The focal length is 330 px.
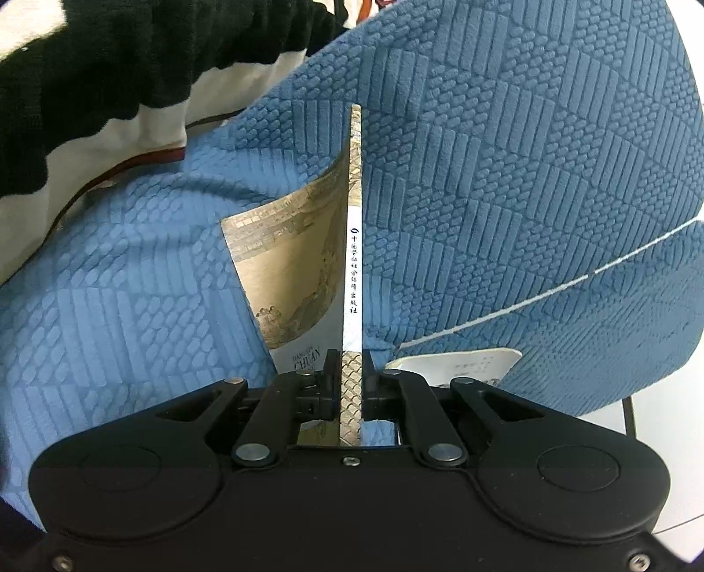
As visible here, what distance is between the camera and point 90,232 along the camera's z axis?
0.18 meters

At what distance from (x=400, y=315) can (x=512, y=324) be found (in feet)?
0.49

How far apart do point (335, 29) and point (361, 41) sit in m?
0.15

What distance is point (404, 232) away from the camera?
0.37m

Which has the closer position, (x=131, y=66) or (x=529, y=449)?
(x=529, y=449)

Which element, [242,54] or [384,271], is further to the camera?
[384,271]

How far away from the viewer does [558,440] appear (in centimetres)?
5.6

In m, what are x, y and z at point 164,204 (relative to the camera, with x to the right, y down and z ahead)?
(-0.151, -0.064, 0.235)

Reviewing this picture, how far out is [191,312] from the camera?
0.23 meters

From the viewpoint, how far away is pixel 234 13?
0.557 feet

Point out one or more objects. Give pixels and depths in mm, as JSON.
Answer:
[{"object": "white booklet", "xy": [462, 363], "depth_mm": 416}, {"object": "blue sofa", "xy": [506, 176], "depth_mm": 308}]

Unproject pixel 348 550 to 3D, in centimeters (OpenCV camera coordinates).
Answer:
(0.0, 4.0, 3.7)

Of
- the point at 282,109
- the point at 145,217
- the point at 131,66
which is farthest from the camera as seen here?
the point at 282,109

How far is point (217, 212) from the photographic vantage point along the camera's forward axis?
27.3cm

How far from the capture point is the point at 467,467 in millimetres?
55

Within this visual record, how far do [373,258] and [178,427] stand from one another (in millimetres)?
332

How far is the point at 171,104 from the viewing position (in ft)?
0.57

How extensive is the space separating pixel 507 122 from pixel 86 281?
1.268ft
